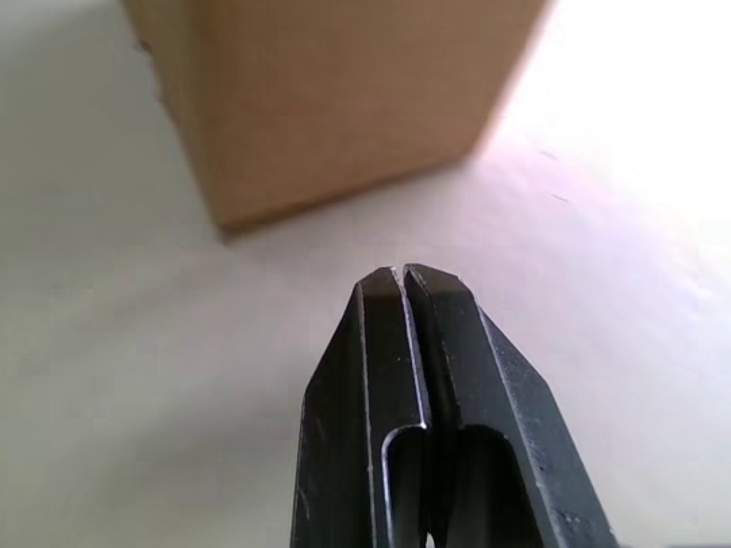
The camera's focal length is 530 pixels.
what is distance of the spot at (500,385) to the camera
1: 1.5 cm
2: 3.1 cm
3: 6.6 cm
-> 3
what is distance of the spot at (565,197) to the camera
1: 14.5 cm
2: 7.8 cm
3: 50.2 cm
4: 27.0 cm
-> 1
what is distance of the spot at (538,409) to the camera
1: 4.0 cm
2: 6.5 cm
3: 10.4 cm
-> 2
what is distance of the spot at (415,373) to the camera
1: 22.2 cm
2: 6.7 cm
3: 12.1 cm
4: 40.4 cm
-> 2
